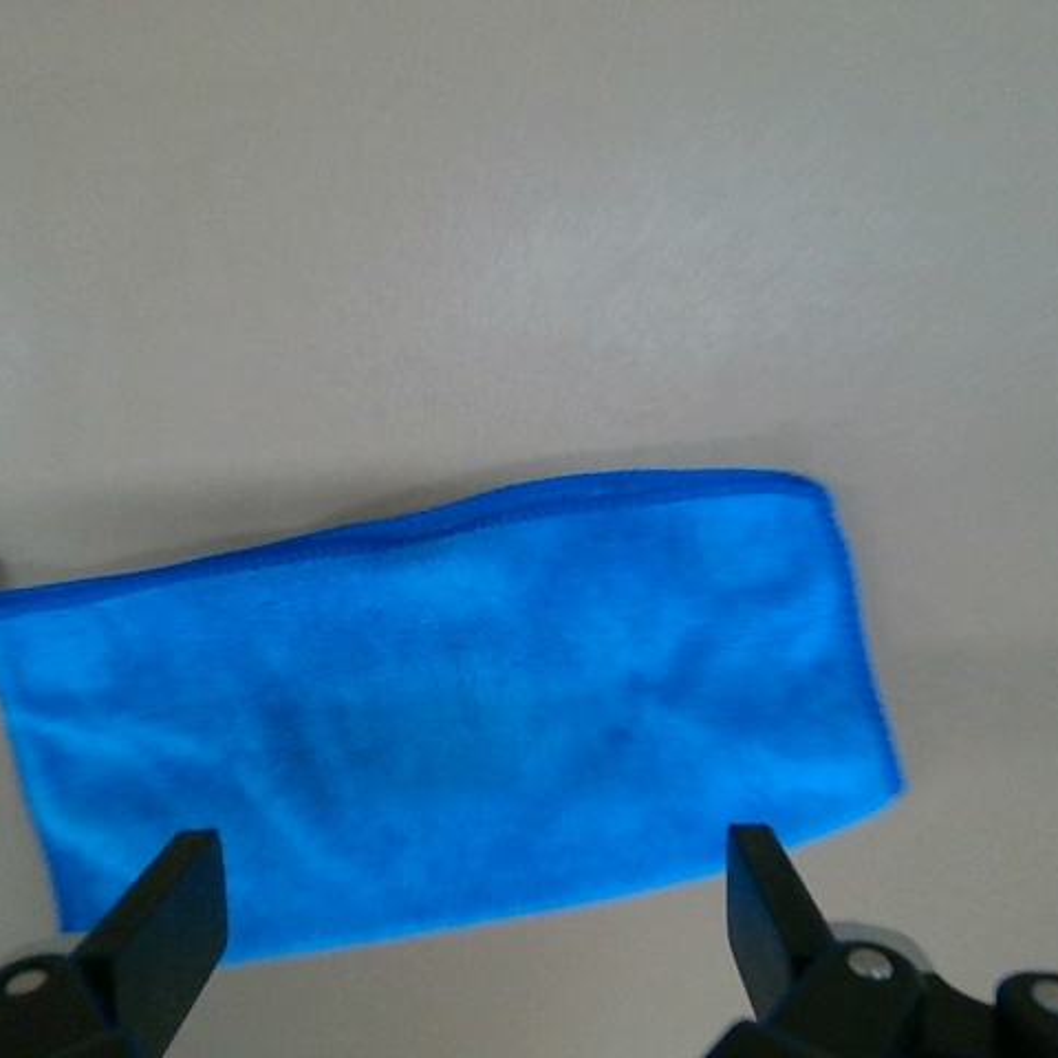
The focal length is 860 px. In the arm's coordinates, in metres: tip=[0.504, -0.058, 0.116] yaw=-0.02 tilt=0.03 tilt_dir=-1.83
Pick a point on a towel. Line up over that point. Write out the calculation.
Towel: at (439, 717)
Going straight down, the gripper lands at: (497, 666)
Error right in the image ≈ -0.020 m
Error up in the image ≈ -0.017 m
Image right, in the arm's axes = (cos(yaw), sin(yaw)) = (cos(-0.02), sin(-0.02)) = (1.000, -0.020)
Image up, in the arm's axes = (-sin(yaw), cos(yaw)) = (0.020, 1.000)
Move = error right * image right + error up * image up = -0.020 * (1.000, -0.020) + (-0.017) * (0.020, 1.000) = (-0.020, -0.017) m
Goal = tip + move = (0.504, -0.058) + (-0.020, -0.017) = (0.484, -0.075) m
Distance to move = sqrt((-0.020)^2 + (-0.017)^2) = 0.026 m
Lined up before the move (within 0.02 m)? 0.026 >= 0.02, so no
